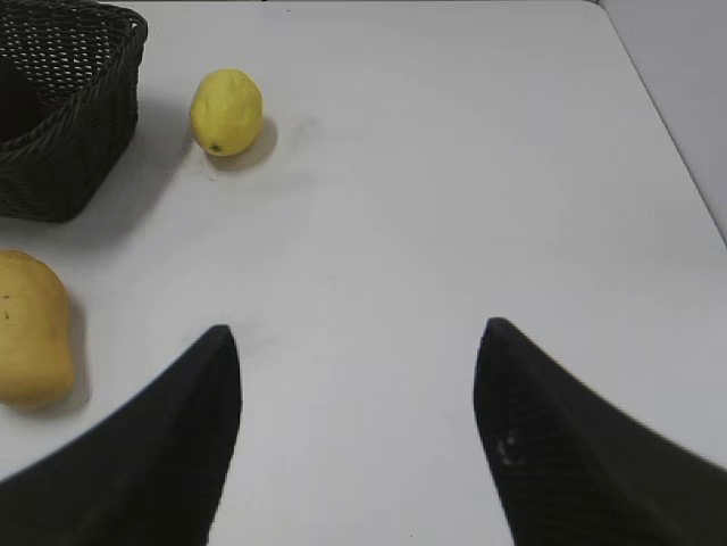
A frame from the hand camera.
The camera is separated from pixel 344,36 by 0.583 metres.
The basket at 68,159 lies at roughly 0.392 metres from the camera.
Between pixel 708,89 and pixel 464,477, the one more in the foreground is pixel 464,477.
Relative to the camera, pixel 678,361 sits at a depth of 0.355 metres.
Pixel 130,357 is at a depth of 0.360 metres.
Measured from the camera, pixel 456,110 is 0.508 metres away.
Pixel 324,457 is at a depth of 0.320 metres.
